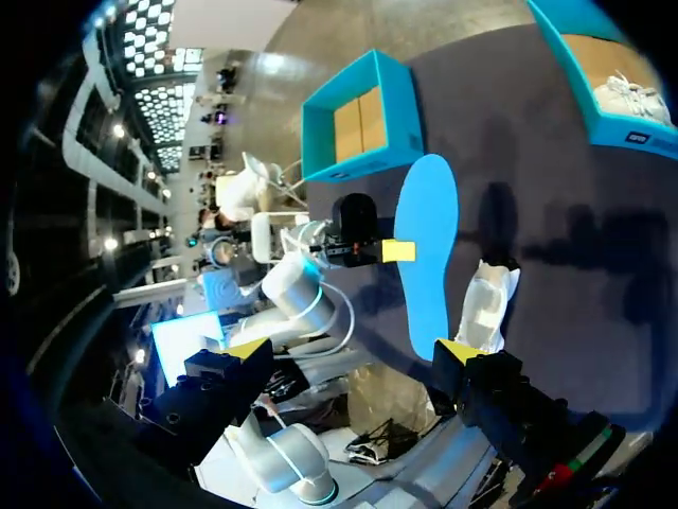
> What's nearer the camera in this picture, the shoe at <482, 309> or the insole at <424, 249>?
the insole
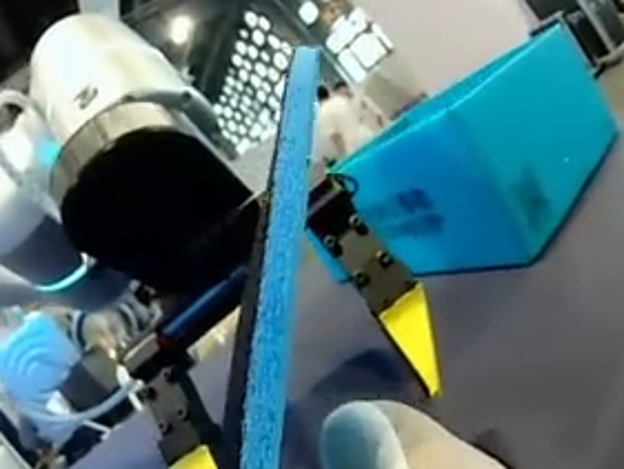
> What's nearer the camera in this picture, the spot at pixel <431, 32> or the spot at pixel <3, 412>?
the spot at pixel <3, 412>
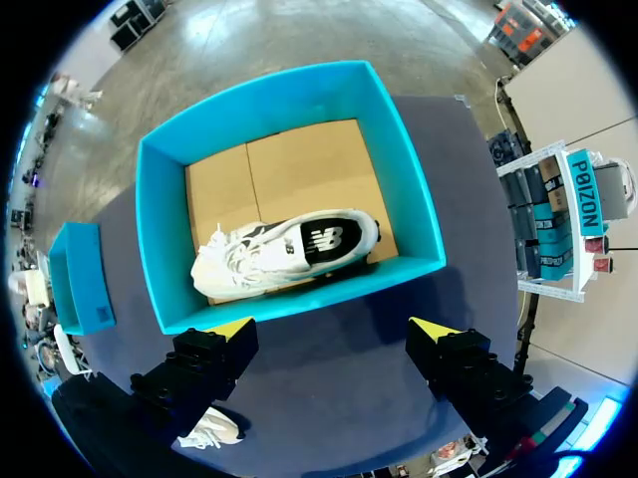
> What's nearer the camera in this picture, the teal shoebox at <170, 240> or the spot at pixel <471, 282>?
the teal shoebox at <170, 240>
